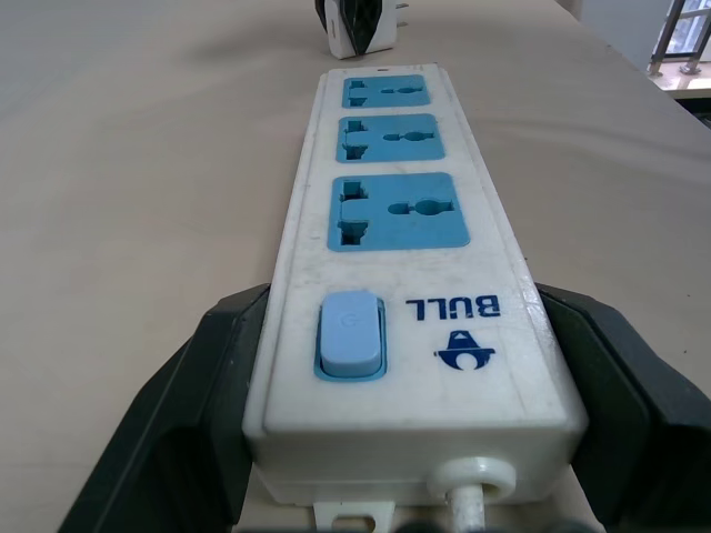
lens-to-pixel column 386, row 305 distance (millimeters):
86
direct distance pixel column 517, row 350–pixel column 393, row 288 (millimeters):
26
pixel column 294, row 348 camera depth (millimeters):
79
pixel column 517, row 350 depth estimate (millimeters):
76
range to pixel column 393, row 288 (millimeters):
89
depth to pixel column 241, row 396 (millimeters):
72
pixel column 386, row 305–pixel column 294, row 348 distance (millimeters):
20
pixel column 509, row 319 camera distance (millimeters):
81
